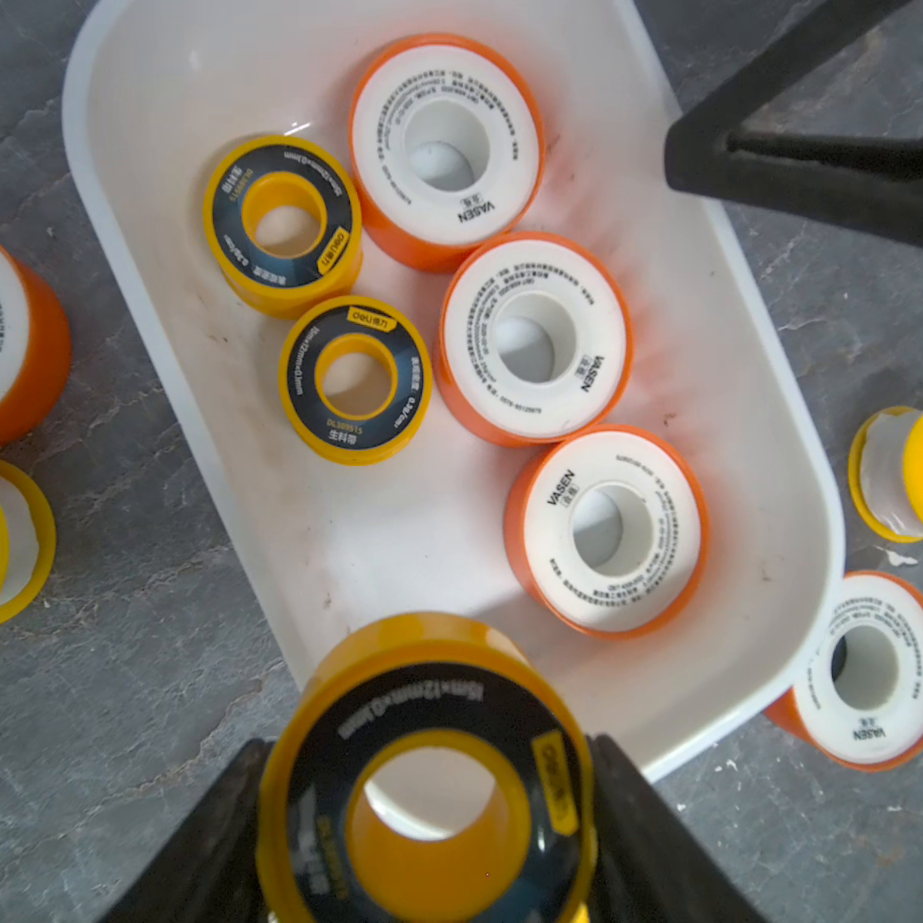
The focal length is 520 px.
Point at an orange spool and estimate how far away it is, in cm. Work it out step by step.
Pixel: (622, 588)
Edge pixels: (564, 443), (657, 629)
Size in pixels = √((657 - 564)² + (629 - 443)²) = 208 px
True size ≈ 7.1 cm
Distance = focal length × true size / size in pixels = 520 × 7.1 / 208 = 17.8 cm
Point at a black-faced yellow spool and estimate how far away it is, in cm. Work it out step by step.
Pixel: (427, 678)
Edge pixels: (266, 768), (591, 768)
Size in pixels = 591 - 266 = 325 px
True size ≈ 5.1 cm
Distance = focal length × true size / size in pixels = 520 × 5.1 / 325 = 8.2 cm
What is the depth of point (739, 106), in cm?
13.0
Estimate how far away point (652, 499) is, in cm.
18.8
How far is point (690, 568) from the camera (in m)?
0.189
